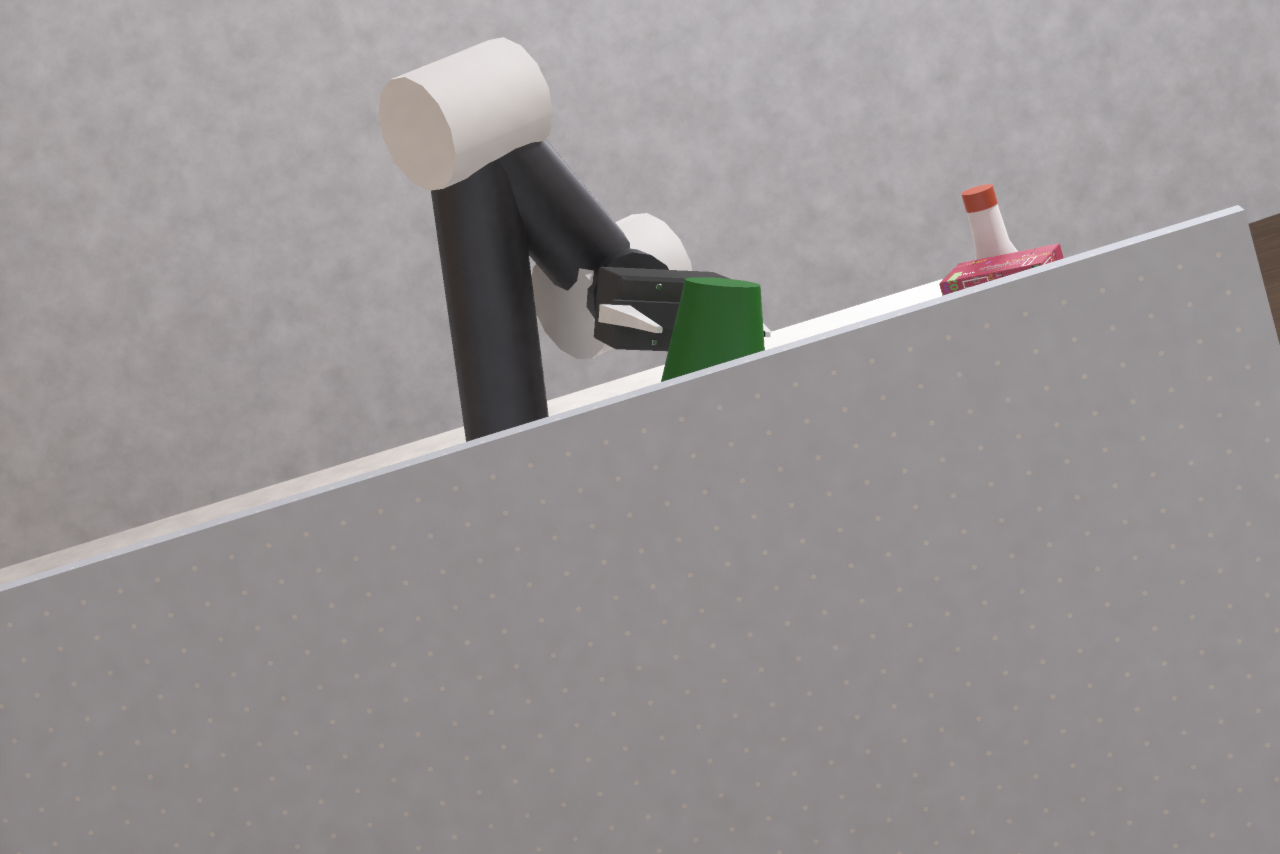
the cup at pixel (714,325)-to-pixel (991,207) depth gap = 0.5 m.
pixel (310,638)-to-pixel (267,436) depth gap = 3.4 m.
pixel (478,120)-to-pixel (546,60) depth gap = 3.2 m.
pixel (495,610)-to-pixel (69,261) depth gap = 3.3 m.
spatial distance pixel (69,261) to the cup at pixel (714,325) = 3.5 m.
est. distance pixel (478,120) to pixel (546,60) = 3.2 m.
